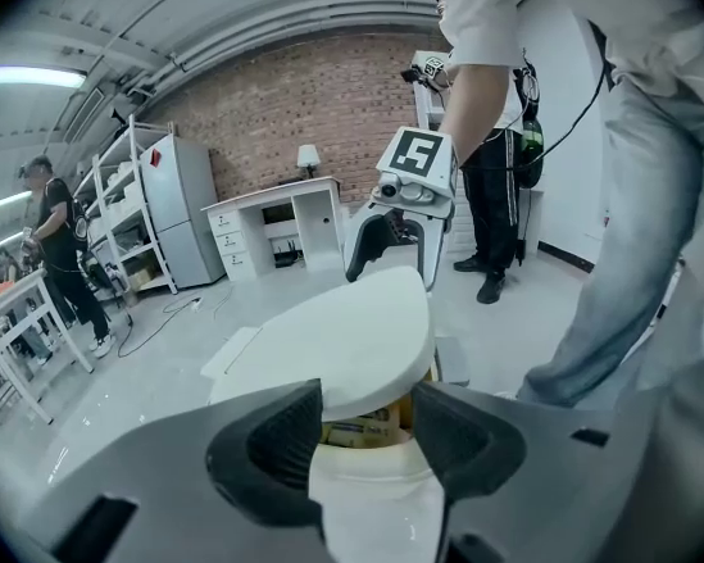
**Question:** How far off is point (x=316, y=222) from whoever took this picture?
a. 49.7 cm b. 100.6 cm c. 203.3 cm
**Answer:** c

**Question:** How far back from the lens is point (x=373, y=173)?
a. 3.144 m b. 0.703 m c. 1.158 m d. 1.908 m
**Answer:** d

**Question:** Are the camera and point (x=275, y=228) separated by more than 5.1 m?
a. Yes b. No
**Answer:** b

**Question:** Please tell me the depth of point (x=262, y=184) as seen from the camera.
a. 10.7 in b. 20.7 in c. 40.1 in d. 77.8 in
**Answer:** d

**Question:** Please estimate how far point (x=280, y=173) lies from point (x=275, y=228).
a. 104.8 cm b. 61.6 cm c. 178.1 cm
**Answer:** b

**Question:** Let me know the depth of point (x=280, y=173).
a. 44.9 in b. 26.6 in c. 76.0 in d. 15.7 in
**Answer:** c

